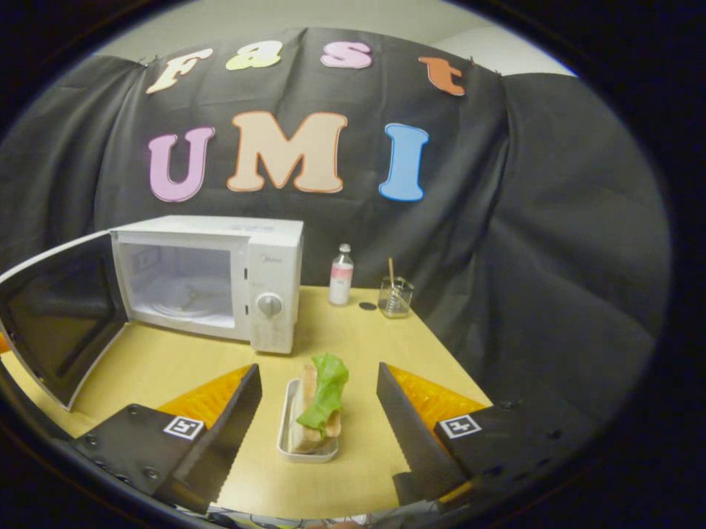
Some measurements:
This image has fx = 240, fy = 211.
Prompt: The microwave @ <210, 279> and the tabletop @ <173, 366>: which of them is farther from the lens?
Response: The microwave is the more distant one.

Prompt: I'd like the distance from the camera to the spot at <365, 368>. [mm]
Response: Approximately 450 mm.

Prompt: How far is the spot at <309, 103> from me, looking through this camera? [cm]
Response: It's roughly 62 cm from the lens.

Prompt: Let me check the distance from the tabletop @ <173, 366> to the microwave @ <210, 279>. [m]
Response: The distance is about 0.33 m.

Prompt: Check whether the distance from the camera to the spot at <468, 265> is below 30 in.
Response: nope

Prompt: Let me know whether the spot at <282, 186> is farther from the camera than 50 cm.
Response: yep

